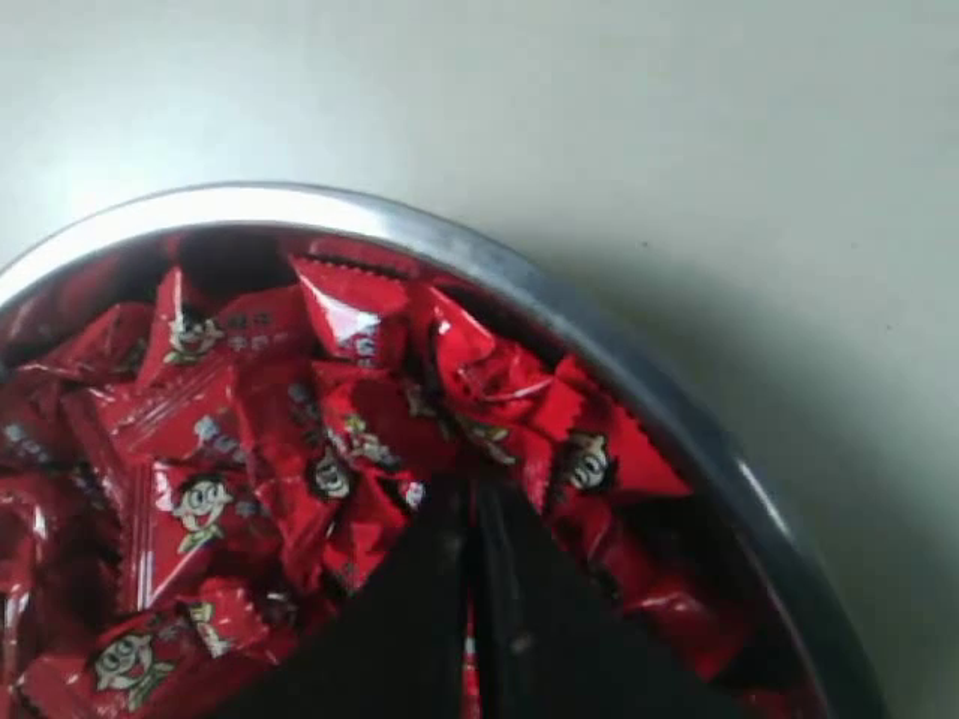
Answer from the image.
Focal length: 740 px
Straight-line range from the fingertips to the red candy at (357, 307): two inches.
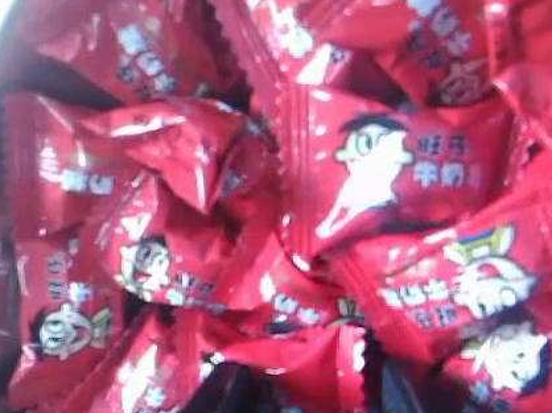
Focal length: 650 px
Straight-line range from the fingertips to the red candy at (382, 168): two inches.
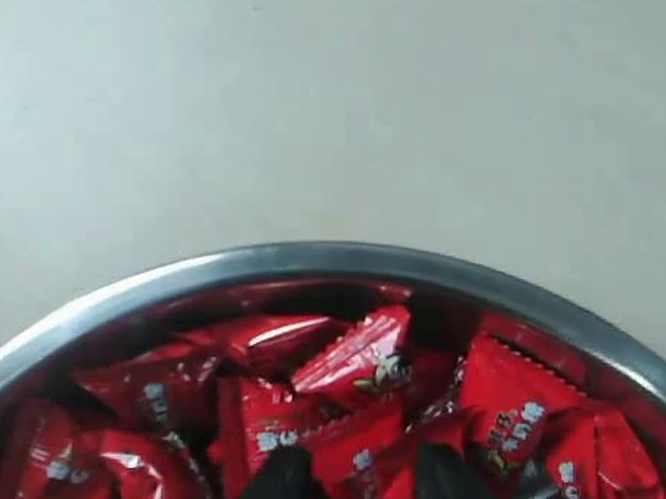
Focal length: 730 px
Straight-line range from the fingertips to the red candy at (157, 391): three inches.
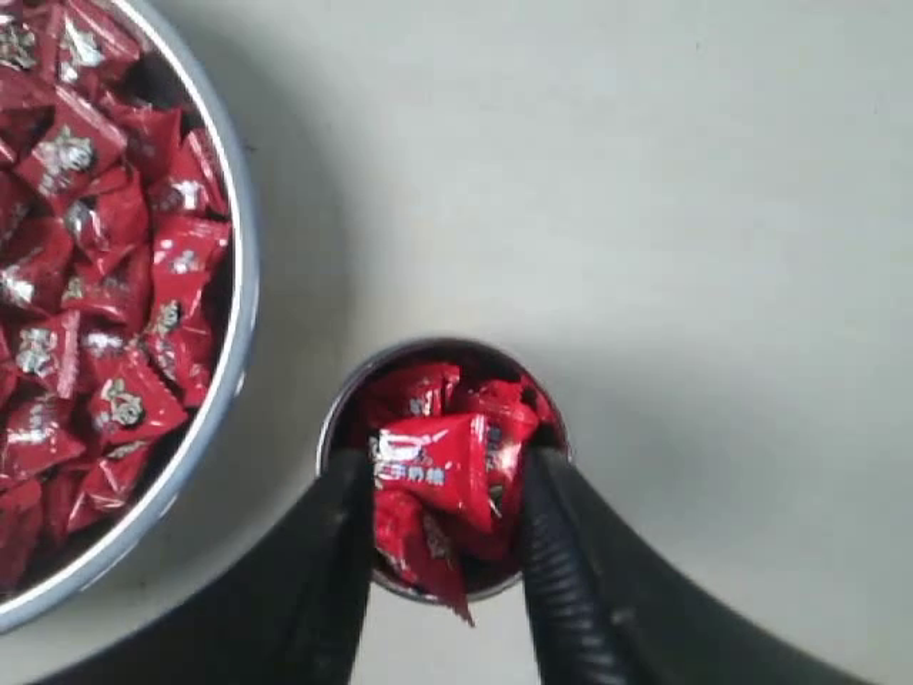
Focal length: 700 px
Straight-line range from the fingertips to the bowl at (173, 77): seven inches.
